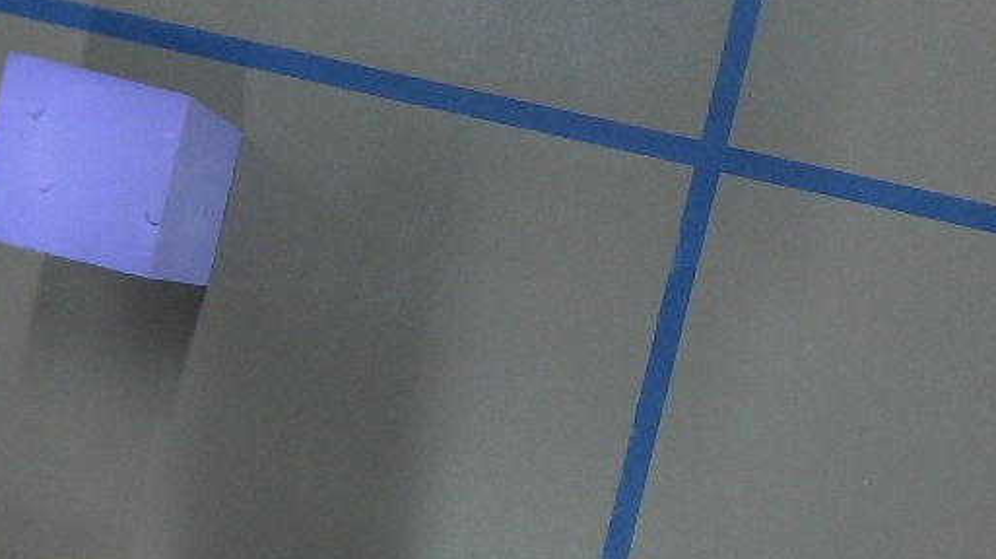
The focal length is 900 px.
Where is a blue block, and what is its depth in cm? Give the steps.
Pixel: (109, 169)
Opposite edges: (86, 261), (128, 81)
Size in pixels = √((128 − 86)² + (261 − 81)²) = 185 px
Physical size ≈ 5.9 cm
Distance from the camera = focal length × physical size / size in pixels = 900 × 5.9 / 185 = 28.7 cm
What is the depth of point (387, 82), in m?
0.344
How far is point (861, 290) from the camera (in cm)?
34.3
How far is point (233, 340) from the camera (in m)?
0.348
